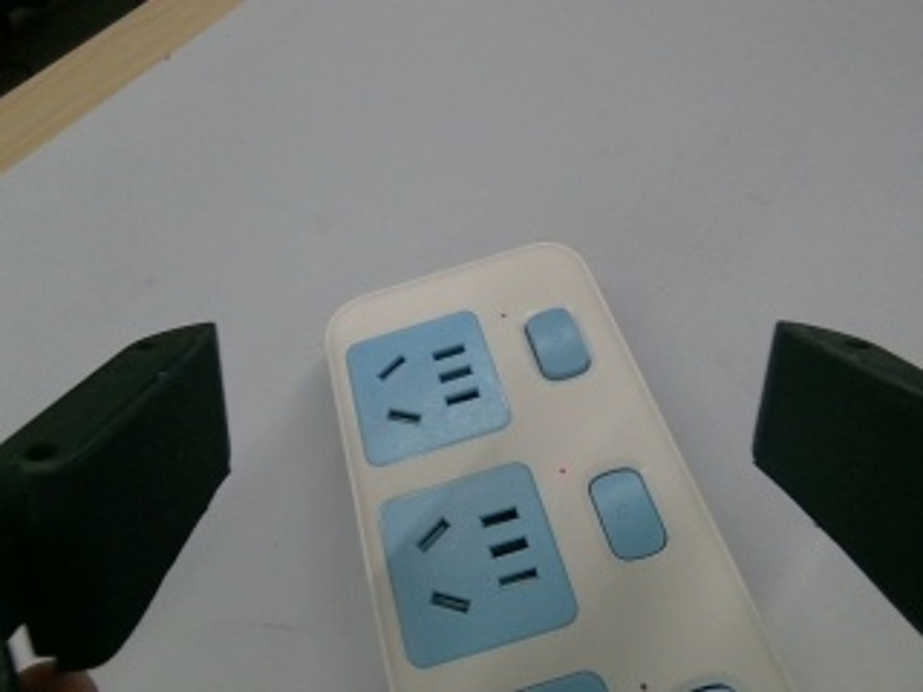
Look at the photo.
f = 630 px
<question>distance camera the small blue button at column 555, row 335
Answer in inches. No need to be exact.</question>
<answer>It's roughly 6 in from the lens.</answer>
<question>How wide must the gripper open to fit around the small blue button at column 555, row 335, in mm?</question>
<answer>The small blue button at column 555, row 335: about 12 mm.</answer>
